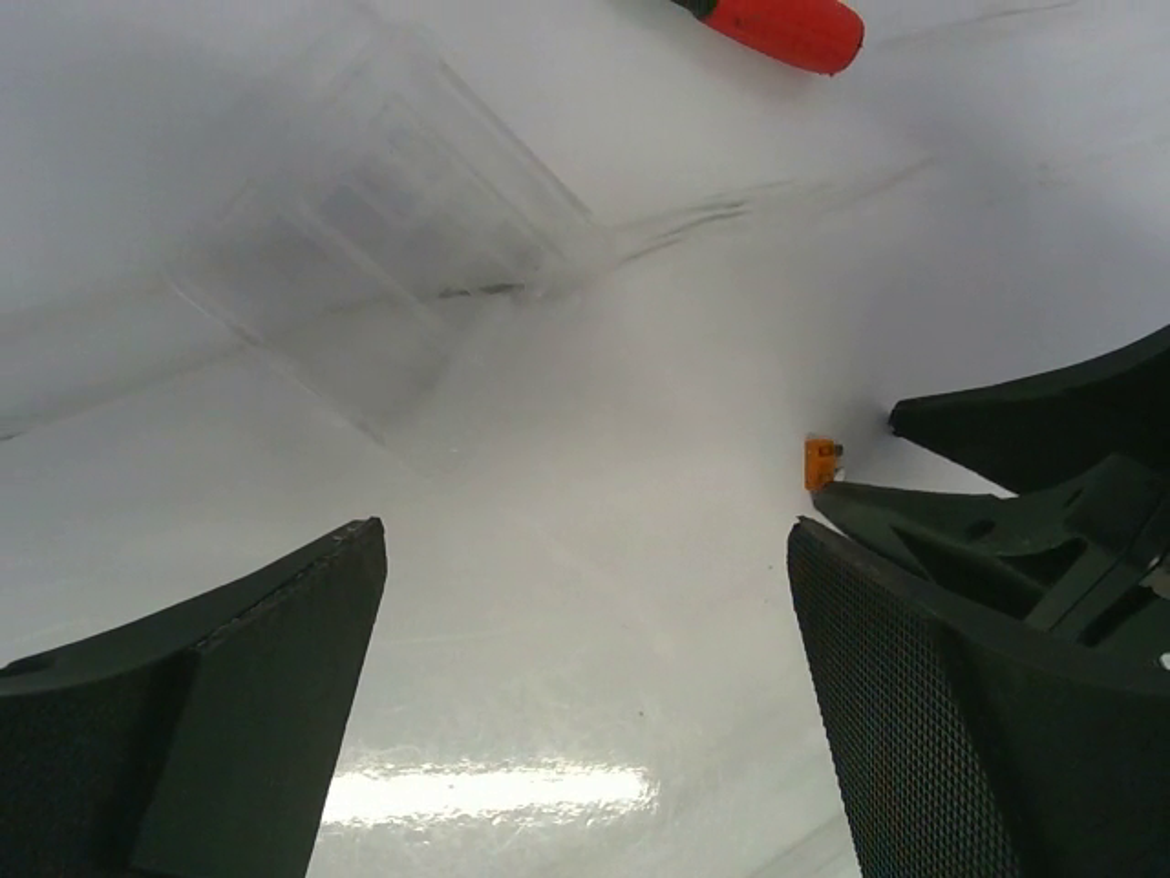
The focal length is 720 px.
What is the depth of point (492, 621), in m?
0.216
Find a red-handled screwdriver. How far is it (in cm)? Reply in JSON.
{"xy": [810, 35], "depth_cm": 23.7}
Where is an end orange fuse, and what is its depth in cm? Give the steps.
Pixel: (823, 452)
Edge pixels: (824, 438), (824, 487)
Span in pixels = 487 - 438 = 49 px
Physical span ≈ 1.9 cm
Distance from the camera = focal length * physical span / span in pixels = 720 * 1.9 / 49 = 27.9 cm
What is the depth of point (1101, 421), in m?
0.216
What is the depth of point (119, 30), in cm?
17.1
